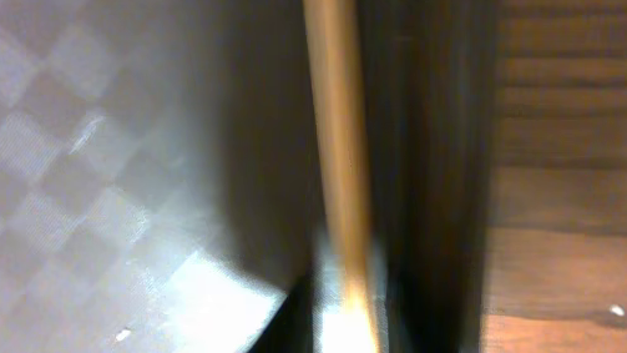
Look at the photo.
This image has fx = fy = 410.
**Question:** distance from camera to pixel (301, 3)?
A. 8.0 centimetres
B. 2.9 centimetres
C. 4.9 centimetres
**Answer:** A.

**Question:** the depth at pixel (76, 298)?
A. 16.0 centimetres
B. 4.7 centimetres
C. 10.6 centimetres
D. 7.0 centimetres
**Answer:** C.

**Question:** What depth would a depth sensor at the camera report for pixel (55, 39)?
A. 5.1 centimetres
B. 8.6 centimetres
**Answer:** B.

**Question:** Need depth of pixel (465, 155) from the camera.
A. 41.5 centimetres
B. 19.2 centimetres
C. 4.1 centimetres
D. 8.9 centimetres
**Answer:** D.

